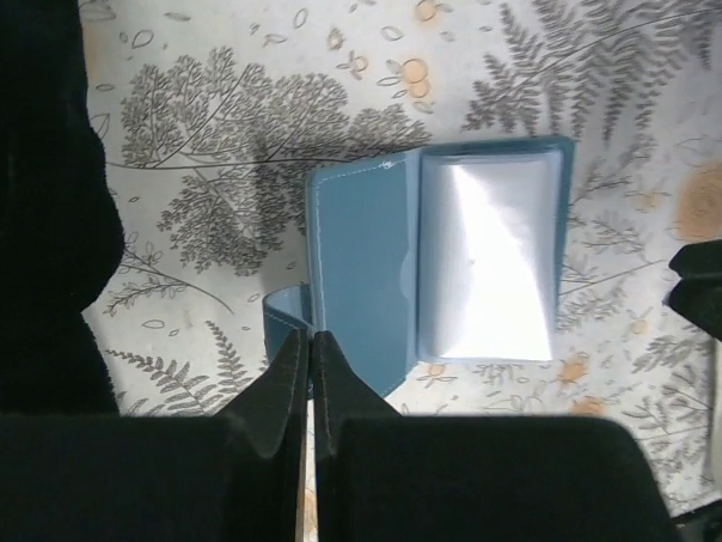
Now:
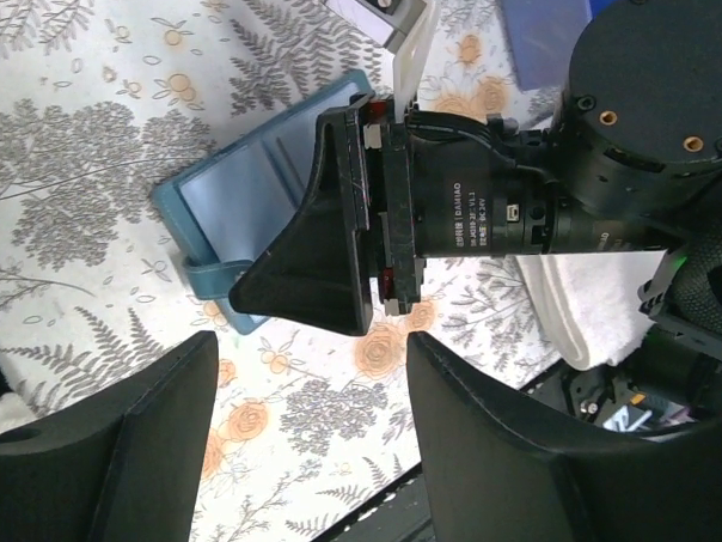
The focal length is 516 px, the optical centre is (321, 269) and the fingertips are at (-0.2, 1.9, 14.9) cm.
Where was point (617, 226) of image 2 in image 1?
out of view
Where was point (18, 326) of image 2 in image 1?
[135, 327]
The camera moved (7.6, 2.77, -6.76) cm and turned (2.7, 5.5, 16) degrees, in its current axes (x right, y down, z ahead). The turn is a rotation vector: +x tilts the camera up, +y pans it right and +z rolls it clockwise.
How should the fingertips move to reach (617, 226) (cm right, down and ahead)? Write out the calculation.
Same point in image 1: out of view, so can't triangulate
Depth ~ 20.5 cm
Right of the camera = (x - centre x) * depth / focal length = (617 - 321) * 20.5 / 516 = 11.8 cm
Down from the camera = (y - centre y) * depth / focal length = (226 - 269) * 20.5 / 516 = -1.7 cm
Offset = (right, down, depth) - fingertips = (11.8, -1.7, 20.5) - (-0.2, 1.9, 14.9) = (12.0, -3.6, 5.6) cm
Would closing now pinch that exact spot? no
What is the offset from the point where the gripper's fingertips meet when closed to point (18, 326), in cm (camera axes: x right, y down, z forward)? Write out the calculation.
Same point in image 1: (135, 327)
Lens distortion: small
Without the rotation = (135, 327) rotated by (-2.7, -5.5, -16) degrees = (104, 413)
Parallax in y = 413 - 326 = 87 px
Pixels from centre = 413 - 269 = 144 px
Depth = (focal length * move down - pixels from centre * move ahead) / parallax = (516 * 2.77 - 144 * (-6.76)) / 87 = (1429.32 - (-973.44)) / 87 = 2402.76 / 87 = 27.6 cm
Right of the camera ~ -16.4 cm
Down from the camera ~ 3.0 cm
Offset = (right, down, depth) - fingertips = (-16.4, 3.0, 27.6) - (-0.2, 1.9, 14.9) = (-16.2, 1.1, 12.7) cm
Would closing now pinch that exact spot? no
